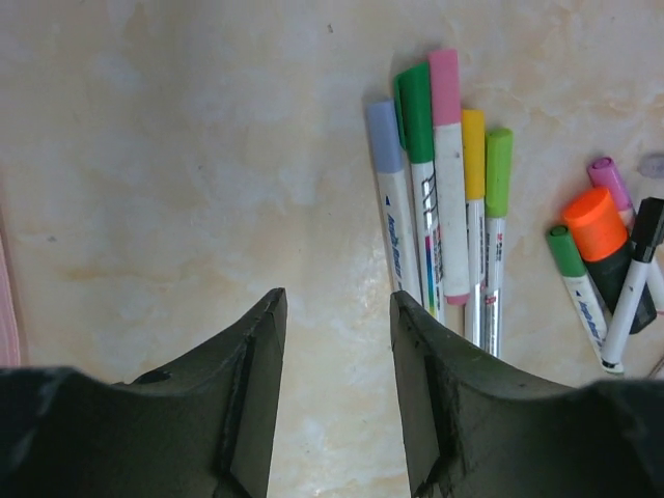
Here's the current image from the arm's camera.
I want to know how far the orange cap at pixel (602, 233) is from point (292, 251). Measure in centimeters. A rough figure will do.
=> 16 cm.
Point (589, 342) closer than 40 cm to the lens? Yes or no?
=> Yes.
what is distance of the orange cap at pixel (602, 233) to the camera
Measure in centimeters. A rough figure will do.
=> 21 cm.
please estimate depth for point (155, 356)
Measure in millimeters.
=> 196 mm.
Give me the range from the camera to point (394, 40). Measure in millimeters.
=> 172 mm.
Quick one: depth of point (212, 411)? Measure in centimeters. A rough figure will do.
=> 6 cm.
